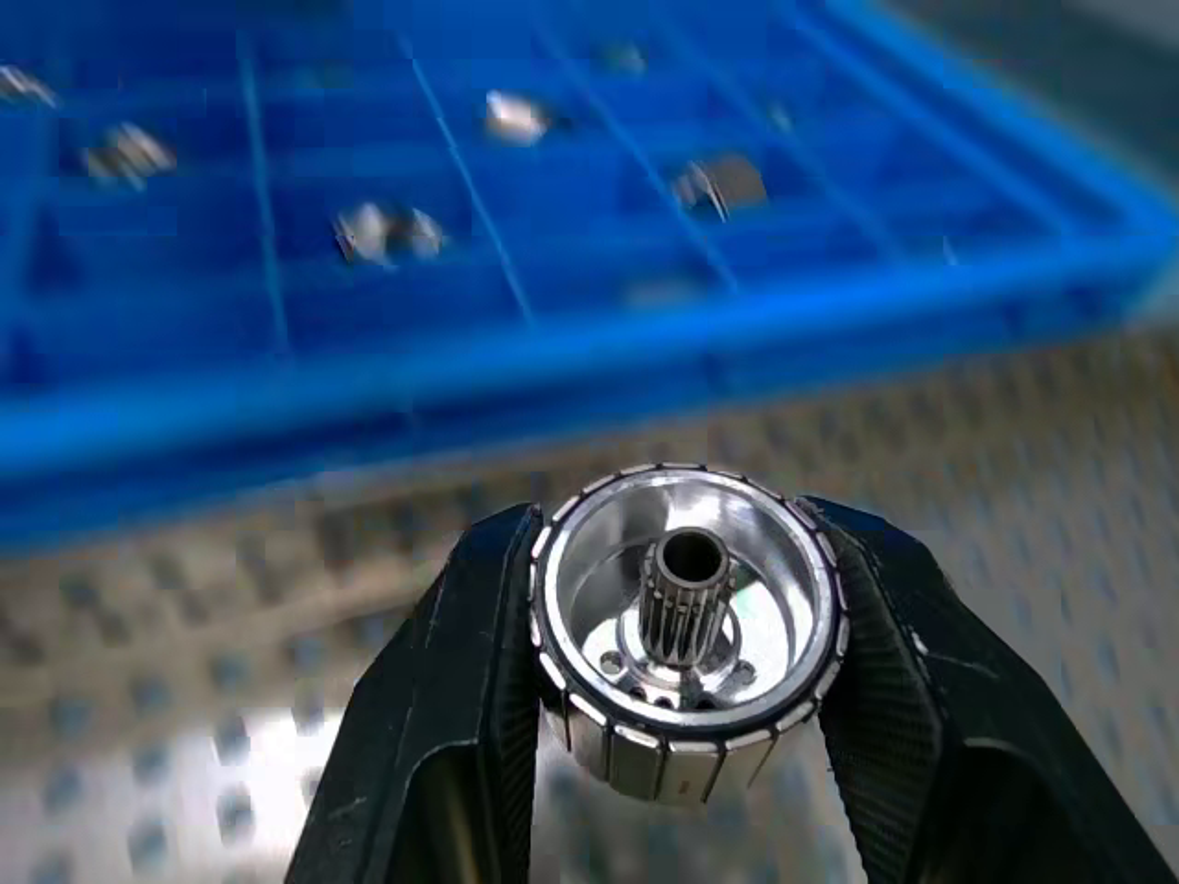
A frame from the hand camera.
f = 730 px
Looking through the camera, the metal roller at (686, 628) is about 77 mm away.
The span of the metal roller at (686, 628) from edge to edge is 33 mm.
